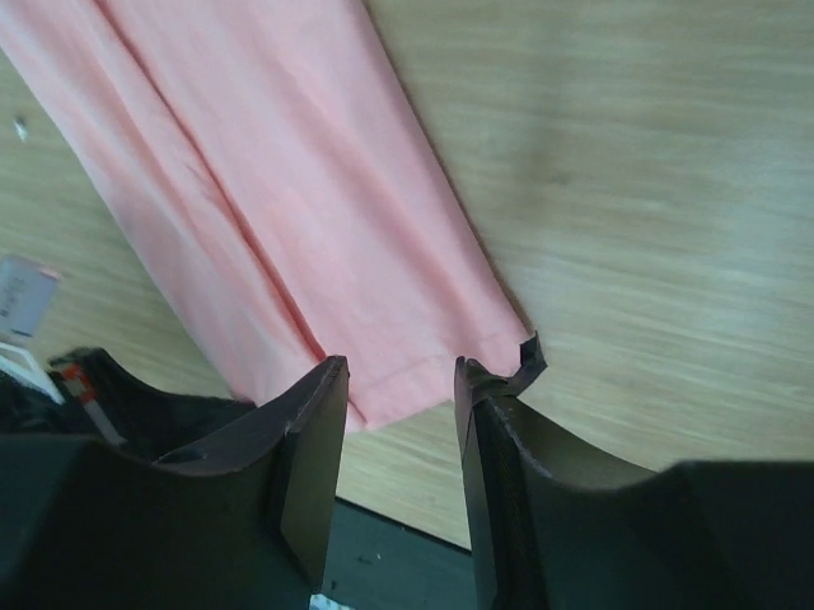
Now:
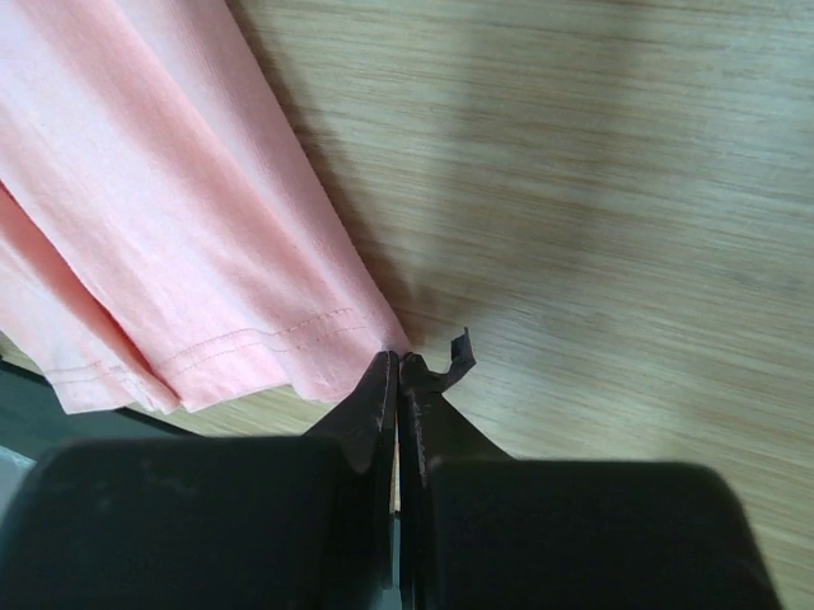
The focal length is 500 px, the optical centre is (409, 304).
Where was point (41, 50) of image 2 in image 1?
[282, 247]
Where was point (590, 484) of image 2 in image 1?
on the gripper
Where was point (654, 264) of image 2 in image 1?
[572, 367]
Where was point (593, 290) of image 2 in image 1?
[545, 378]
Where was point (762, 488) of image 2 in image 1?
hidden
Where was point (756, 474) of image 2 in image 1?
hidden
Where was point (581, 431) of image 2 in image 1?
hidden
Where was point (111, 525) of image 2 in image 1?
on the gripper
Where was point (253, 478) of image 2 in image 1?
on the gripper
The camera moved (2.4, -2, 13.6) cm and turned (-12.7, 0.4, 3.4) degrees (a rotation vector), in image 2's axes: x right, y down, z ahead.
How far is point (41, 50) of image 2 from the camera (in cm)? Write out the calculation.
Same point in image 1: (282, 247)
Lens distortion: small
With the camera's turn undone = (282, 247) rotated by (12.7, -0.4, -3.4) degrees = (265, 138)
Disparity in x = 265 - 41 = 224 px
Pixels from centre = 265 - 409 = -144 px
Depth = (focal length * move right - pixels from centre * move ahead) / disparity = (500 * 2.4 - (-144) * 13.6) / 224 = (1200 - (-1958.4)) / 224 = 3158.4 / 224 = 14.1 cm
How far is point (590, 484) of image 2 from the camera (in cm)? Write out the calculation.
Same point in image 1: it moves with the camera, so can't triangulate
Estimated depth ≈ 3.3 cm
